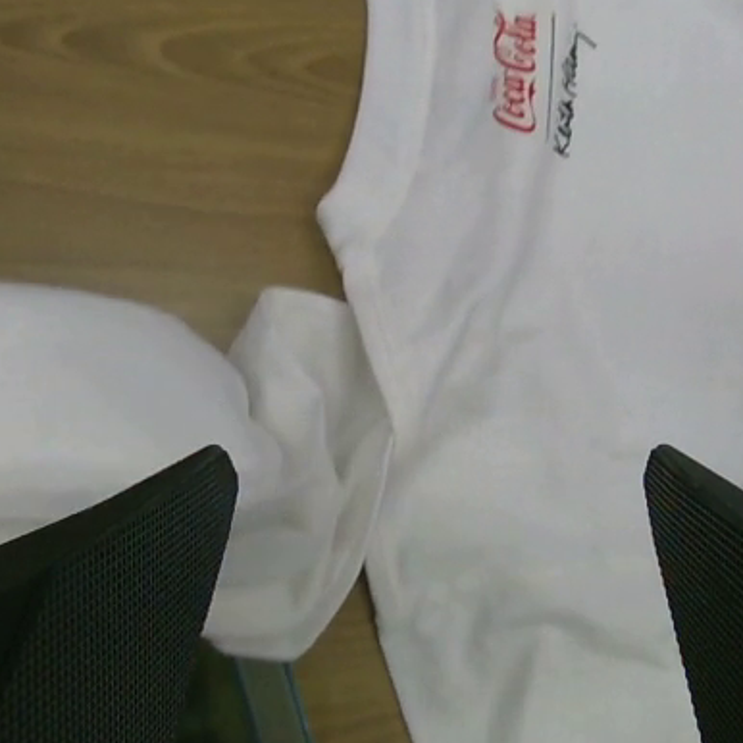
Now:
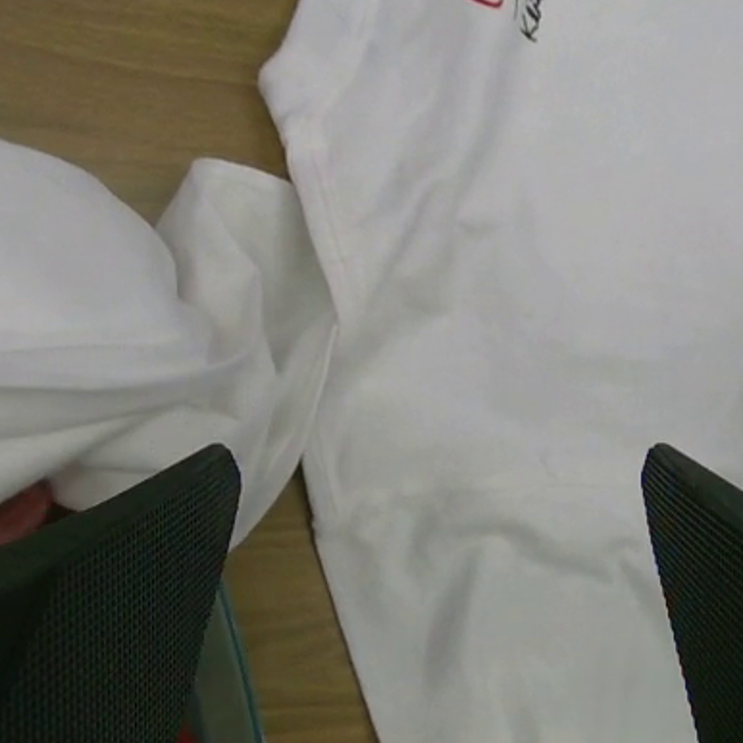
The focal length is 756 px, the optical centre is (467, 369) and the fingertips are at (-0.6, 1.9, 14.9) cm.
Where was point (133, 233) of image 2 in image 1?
[209, 364]
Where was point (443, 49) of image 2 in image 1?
[482, 172]
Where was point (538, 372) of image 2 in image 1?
[584, 468]
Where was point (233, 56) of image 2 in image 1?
[294, 193]
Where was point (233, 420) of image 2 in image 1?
[303, 532]
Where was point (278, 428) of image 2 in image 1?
[342, 533]
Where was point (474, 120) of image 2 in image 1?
[514, 234]
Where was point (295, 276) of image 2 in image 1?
[353, 390]
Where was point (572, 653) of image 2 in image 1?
[629, 742]
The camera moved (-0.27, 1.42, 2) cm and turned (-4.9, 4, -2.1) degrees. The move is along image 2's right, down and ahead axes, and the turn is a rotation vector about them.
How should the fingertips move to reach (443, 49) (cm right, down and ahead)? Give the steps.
Same point in image 1: (482, 172)
Lens distortion: small
With the camera's turn undone = (482, 172) rotated by (4.9, -4, 2.1) degrees = (437, 101)
Disparity in y = 101 − 49 = 52 px
Pixels from centre = 101 − 369 = -268 px
Depth = (focal length × move down − pixels from centre × move ahead) / disparity = (756 × 1.42 − (-268) × 2) / 52 = (1073.52 − (-536)) / 52 = 1609.52 / 52 = 31.0 cm
Right of the camera = (x − centre x) × depth / focal length = (443 − 467) × 31.0 / 756 = -1.0 cm
Down from the camera = (y − centre y) × depth / focal length = (49 − 369) × 31.0 / 756 = -13.1 cm
From the fingertips = (right, down, depth) − fingertips = (-1.0, -13.1, 31.0) − (-0.6, 1.9, 14.9) = (-0.4, -15.0, 16.1) cm
Between the fingers? no
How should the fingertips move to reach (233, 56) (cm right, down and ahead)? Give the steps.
Same point in image 1: (294, 193)
Lens distortion: small
With the camera's turn undone = (294, 193) rotated by (4.9, -4, 2.1) degrees = (241, 112)
Disparity in y = 112 − 56 = 56 px
Pixels from centre = 112 − 369 = -257 px
Depth = (focal length × move down − pixels from centre × move ahead) / disparity = (756 × 1.42 − (-257) × 2) / 56 = (1073.52 − (-514)) / 56 = 1587.52 / 56 = 28.3 cm
Right of the camera = (x − centre x) × depth / focal length = (233 − 467) × 28.3 / 756 = -8.8 cm
Down from the camera = (y − centre y) × depth / focal length = (56 − 369) × 28.3 / 756 = -11.7 cm
From the fingertips = (right, down, depth) − fingertips = (-8.8, -11.7, 28.3) − (-0.6, 1.9, 14.9) = (-8.2, -13.6, 13.4) cm
Between the fingers? no
